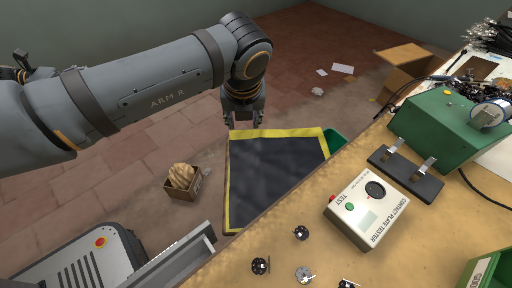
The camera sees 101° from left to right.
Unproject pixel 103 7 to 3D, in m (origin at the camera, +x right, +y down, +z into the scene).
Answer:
(-1.335, -1.195, 1.872)

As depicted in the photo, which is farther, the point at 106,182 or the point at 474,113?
the point at 106,182

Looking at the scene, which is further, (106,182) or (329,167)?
(106,182)

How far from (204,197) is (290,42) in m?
2.09

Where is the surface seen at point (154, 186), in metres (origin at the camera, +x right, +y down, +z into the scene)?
(-0.622, 0.260, 1.310)

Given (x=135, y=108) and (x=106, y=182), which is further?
(x=106, y=182)

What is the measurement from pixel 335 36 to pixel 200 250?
110.64 inches

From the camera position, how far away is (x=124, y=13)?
1993 millimetres

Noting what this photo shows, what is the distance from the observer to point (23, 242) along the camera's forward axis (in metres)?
1.10

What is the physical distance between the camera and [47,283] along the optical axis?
0.78m

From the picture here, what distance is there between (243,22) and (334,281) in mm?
423

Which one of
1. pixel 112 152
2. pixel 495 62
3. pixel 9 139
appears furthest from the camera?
pixel 112 152

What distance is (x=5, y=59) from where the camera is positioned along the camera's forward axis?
1681 millimetres

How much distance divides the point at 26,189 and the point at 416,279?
1891mm

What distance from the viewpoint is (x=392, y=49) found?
5.796 ft

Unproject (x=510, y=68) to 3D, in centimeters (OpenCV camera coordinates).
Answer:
(96.2, -28.5, 80.8)

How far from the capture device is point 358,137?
574 mm

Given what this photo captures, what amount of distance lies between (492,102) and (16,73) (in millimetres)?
1178

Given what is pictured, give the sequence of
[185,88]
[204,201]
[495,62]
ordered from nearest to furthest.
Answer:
[185,88] < [495,62] < [204,201]

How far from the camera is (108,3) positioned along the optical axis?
187.7cm

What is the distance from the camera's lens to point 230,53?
24.3 cm

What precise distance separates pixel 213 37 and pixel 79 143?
0.17m

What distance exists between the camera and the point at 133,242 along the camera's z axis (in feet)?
3.07
